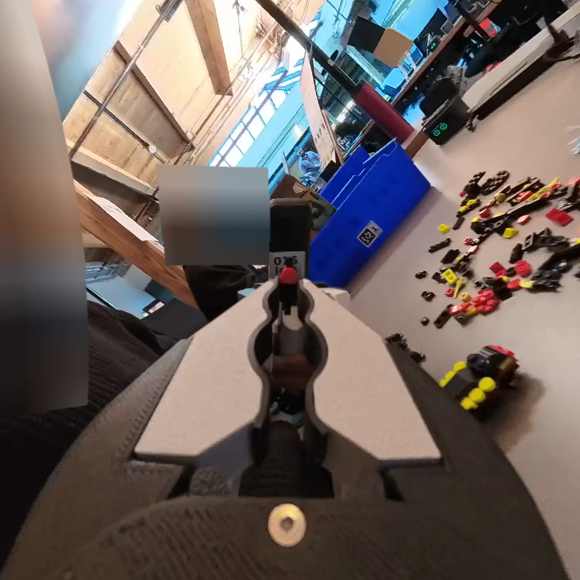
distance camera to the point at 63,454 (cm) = 19
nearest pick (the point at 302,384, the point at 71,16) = point at 302,384
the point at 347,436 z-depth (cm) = 7
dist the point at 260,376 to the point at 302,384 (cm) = 22
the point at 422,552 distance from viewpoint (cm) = 4
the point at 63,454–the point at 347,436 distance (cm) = 21
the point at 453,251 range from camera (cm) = 33
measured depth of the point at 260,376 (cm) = 8
